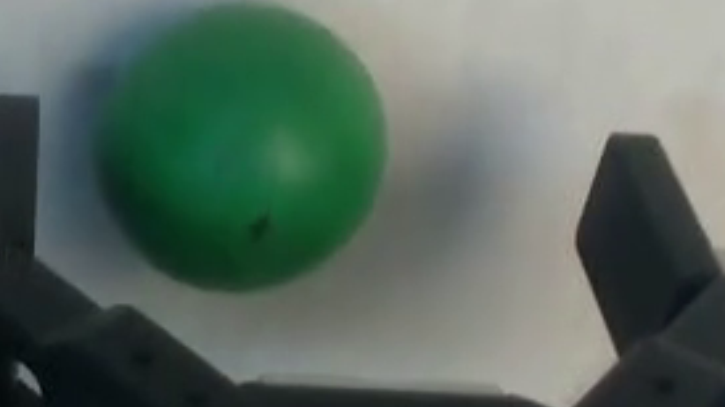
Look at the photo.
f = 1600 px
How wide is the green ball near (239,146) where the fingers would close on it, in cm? 4.2
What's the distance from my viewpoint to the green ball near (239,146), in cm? 22.7
